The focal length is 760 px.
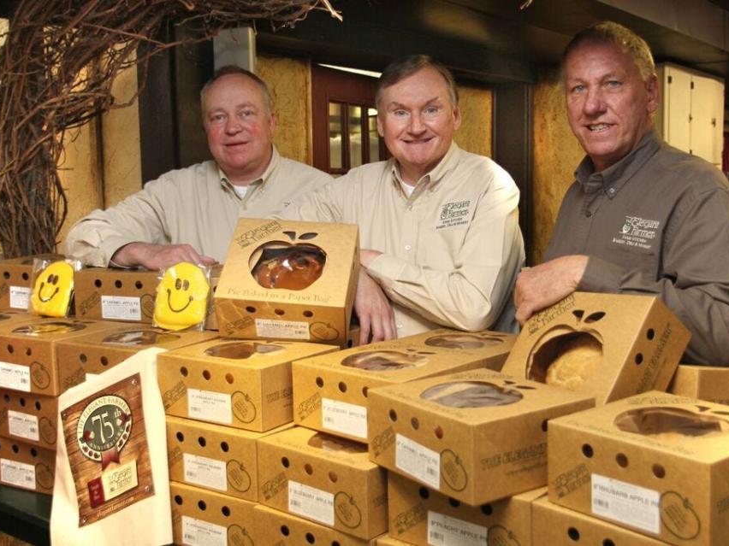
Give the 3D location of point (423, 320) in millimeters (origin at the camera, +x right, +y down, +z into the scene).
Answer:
(161, 129, 2059)

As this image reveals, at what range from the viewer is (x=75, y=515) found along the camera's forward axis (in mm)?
1693

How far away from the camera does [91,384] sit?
1675 millimetres

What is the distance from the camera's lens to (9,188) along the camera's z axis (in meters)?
2.71

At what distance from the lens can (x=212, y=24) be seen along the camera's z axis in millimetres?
2909

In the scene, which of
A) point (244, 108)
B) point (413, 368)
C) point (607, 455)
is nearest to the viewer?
point (607, 455)

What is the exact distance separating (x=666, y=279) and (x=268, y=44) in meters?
2.38

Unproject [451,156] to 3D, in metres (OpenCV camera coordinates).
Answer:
(0.25, -0.34, 2.21)

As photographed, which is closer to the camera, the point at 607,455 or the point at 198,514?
the point at 607,455

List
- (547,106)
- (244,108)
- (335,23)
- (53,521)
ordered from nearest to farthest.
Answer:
(53,521) < (244,108) < (335,23) < (547,106)

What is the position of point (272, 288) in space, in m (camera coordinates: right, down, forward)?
(-0.20, 0.03, 1.69)

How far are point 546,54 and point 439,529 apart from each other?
14.5 ft

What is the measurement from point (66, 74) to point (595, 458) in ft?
7.50

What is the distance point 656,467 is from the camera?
0.95m

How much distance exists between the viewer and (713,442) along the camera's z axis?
97 cm

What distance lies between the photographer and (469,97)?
4.99m

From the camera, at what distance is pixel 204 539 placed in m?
1.58

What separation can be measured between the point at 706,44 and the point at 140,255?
14.9 feet

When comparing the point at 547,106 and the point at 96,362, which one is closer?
the point at 96,362

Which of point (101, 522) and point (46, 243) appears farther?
point (46, 243)

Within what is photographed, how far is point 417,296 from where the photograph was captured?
1.93 m

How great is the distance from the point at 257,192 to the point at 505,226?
3.44 feet

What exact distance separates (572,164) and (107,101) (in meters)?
3.62
